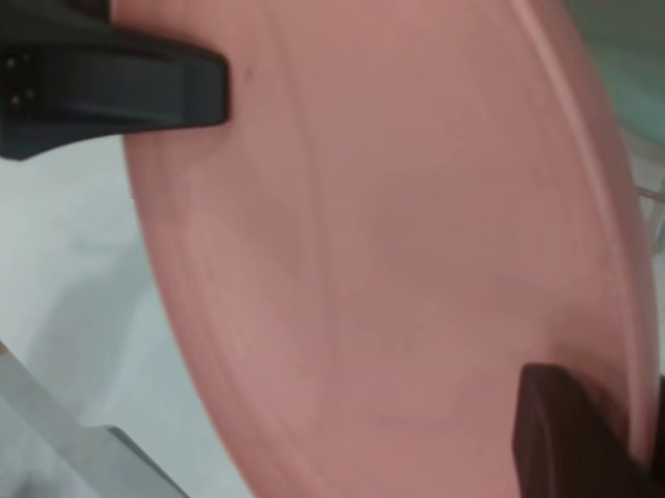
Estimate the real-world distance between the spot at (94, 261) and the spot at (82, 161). Roughly 107 mm in a straight line.
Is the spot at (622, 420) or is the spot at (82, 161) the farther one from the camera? The spot at (82, 161), I'd say.
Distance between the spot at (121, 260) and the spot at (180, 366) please It comes to 123 mm.
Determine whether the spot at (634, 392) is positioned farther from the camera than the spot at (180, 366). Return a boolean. false
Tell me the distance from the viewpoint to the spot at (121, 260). Its depth is about 520 mm.
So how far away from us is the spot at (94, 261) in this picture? The spot at (94, 261) sits about 545 mm away.
